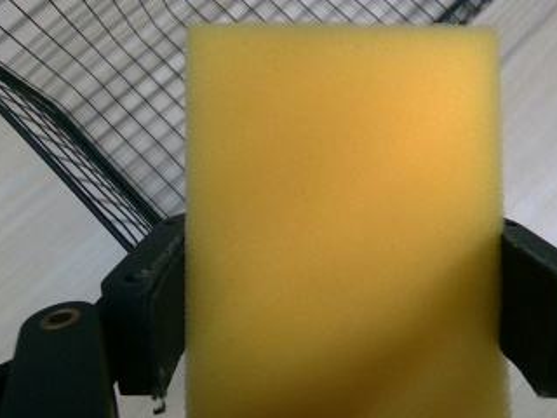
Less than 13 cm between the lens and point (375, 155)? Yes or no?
Yes.
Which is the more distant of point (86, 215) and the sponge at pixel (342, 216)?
point (86, 215)
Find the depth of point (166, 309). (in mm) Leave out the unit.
71
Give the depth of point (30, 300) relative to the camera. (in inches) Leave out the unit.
8.9
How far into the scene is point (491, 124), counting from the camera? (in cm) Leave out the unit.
7.6
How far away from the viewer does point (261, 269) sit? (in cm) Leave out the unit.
7.6
